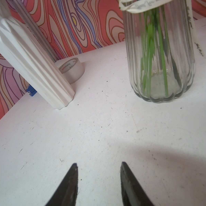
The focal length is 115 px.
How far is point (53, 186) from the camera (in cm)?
19.6
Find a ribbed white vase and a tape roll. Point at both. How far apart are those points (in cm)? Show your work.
Ribbed white vase: at (26, 59), depth ≈ 25.8 cm
Tape roll: at (73, 70), depth ≈ 40.5 cm
Gap across the image ≈ 7.4 cm
Depth gap = 40.5 - 25.8 = 14.7 cm
Straight-line distance = √(gap across the image² + depth gap²) = √(7.4² + 14.7²) = 16.5 cm
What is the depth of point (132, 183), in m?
0.070
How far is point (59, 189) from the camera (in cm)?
6.7
